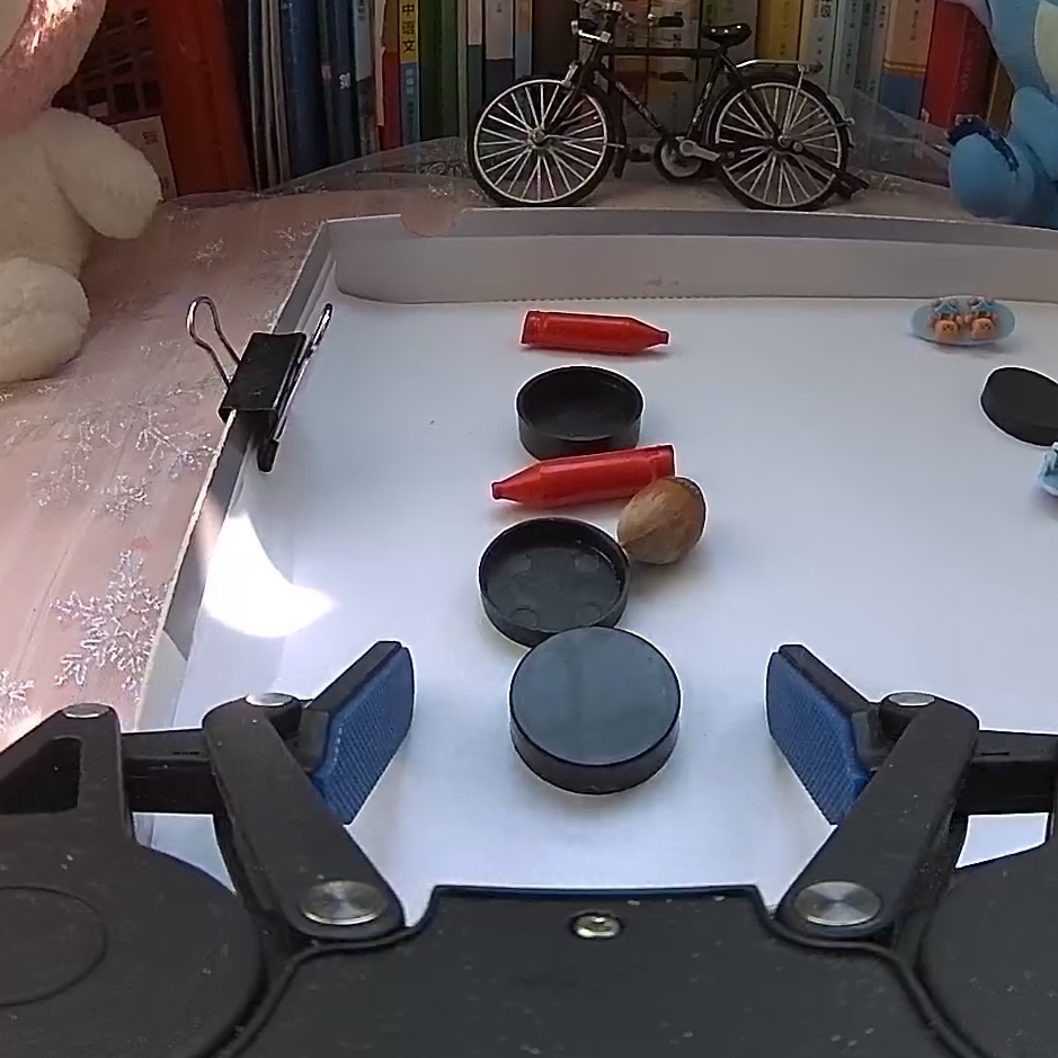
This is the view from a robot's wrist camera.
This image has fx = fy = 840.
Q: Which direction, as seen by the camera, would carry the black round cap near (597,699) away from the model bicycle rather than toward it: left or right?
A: Left
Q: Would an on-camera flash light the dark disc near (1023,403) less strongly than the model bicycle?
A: No
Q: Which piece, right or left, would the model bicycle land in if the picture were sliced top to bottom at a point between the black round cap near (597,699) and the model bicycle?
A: Right
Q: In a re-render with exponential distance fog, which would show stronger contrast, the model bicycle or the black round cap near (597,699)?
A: The black round cap
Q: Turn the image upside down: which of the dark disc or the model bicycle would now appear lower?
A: The model bicycle
